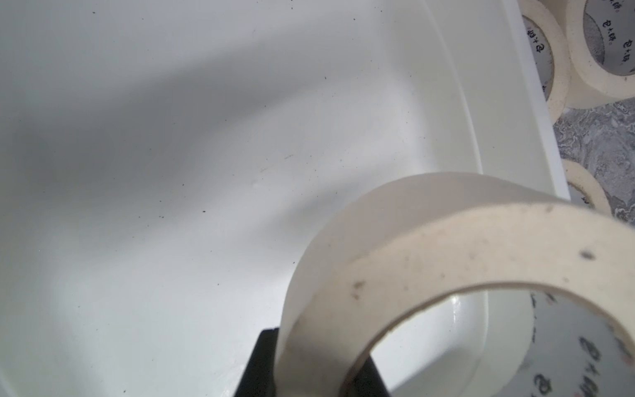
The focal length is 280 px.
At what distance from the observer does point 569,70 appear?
0.786ft

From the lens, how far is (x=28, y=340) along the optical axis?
0.161m

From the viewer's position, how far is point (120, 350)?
7.54 inches

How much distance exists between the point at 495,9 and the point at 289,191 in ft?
0.546

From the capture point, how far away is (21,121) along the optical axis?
0.177 meters

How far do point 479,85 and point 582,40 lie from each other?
136 millimetres

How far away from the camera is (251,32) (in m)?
0.207

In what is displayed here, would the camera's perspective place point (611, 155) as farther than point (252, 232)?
Yes

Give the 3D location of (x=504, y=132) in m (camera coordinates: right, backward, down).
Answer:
(0.119, -0.179, -0.040)

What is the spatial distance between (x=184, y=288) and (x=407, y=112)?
217 millimetres

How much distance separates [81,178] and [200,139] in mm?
81

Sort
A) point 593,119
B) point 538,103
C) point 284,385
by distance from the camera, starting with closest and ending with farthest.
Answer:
point 284,385 < point 538,103 < point 593,119

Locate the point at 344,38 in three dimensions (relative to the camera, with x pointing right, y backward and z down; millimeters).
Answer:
(22, -222, -121)

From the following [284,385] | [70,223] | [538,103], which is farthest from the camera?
[70,223]

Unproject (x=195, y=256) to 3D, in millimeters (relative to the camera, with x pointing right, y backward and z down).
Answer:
(-88, -201, 39)

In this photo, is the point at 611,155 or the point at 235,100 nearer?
the point at 235,100

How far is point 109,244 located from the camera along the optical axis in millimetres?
189

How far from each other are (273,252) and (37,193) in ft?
0.524

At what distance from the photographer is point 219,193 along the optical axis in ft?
0.670

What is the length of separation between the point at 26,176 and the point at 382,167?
249 millimetres

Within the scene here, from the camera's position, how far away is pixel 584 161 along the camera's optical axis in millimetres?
280

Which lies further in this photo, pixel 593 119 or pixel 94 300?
pixel 593 119

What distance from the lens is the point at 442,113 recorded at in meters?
0.217
